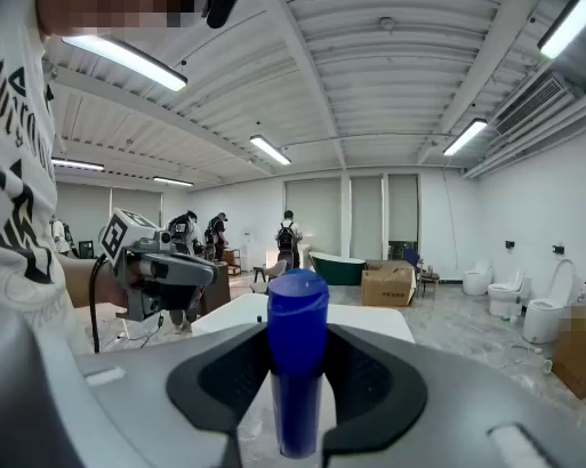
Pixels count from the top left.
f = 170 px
[request] Can you tell how much farther the camera is from the spot at x=329, y=152 than from the spot at x=434, y=279? Use a full sentence.
[reply] Depth-wise, the spot at x=329, y=152 exceeds the spot at x=434, y=279 by 1.16 meters.
[request] Can you tell how much farther the camera is from the spot at x=394, y=225 than from the spot at x=261, y=96? Use a full sentence.
[reply] Depth-wise, the spot at x=394, y=225 exceeds the spot at x=261, y=96 by 1.97 meters.
[request] Can you tell how much farther the camera is from the spot at x=273, y=177 than from the spot at x=452, y=239? Use a full sentence.
[reply] Depth-wise, the spot at x=273, y=177 exceeds the spot at x=452, y=239 by 1.81 meters.
[request] How much is the distance from the spot at x=434, y=279 to the spot at x=406, y=271? Use a full sentence.
[reply] The straight-line distance between the spot at x=434, y=279 and the spot at x=406, y=271 is 0.82 meters.
[request] How far into the scene is the spot at x=406, y=271, counting from the camera? Use a full sentence.
[reply] From the viewpoint of this photo, the spot at x=406, y=271 is 2.35 meters away.
[request] What is the Euclidean distance between the spot at x=394, y=225 and the spot at x=273, y=177? Use a full sentence.
[reply] In the real scene, the spot at x=394, y=225 and the spot at x=273, y=177 are separated by 3.56 meters, point to point.
